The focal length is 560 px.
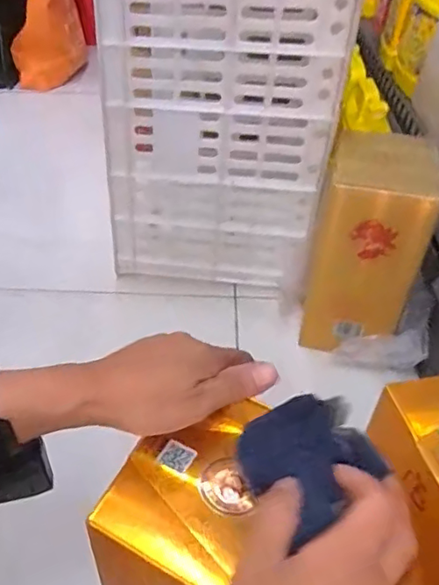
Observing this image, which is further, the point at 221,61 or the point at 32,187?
the point at 32,187

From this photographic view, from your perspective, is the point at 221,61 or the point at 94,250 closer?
the point at 221,61

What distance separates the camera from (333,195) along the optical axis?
0.67 meters

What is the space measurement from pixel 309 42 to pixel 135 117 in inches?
9.51

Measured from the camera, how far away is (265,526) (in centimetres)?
30.1

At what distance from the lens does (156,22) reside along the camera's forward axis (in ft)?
2.19

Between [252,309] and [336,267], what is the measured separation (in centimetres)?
21.8

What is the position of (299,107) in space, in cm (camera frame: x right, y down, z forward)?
(10.1, -23.9, 73.0)

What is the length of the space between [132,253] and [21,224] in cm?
32.1

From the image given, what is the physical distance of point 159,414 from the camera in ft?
1.11

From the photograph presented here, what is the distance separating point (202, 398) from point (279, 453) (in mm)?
56

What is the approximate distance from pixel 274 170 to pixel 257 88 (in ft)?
0.40

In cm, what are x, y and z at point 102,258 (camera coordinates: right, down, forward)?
(-21.5, -6.3, 99.9)

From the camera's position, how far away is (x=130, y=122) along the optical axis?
75.6cm

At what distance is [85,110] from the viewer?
150.9 centimetres

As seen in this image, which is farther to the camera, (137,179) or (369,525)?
(137,179)

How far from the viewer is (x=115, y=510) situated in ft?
1.11

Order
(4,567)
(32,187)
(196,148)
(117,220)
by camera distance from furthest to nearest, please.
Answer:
(32,187)
(117,220)
(196,148)
(4,567)

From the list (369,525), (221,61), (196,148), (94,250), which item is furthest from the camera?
(94,250)

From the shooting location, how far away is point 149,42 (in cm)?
68.6

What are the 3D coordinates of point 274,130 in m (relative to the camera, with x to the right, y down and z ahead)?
(0.072, -0.217, 0.755)

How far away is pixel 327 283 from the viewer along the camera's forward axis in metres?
0.78

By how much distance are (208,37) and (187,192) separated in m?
0.23
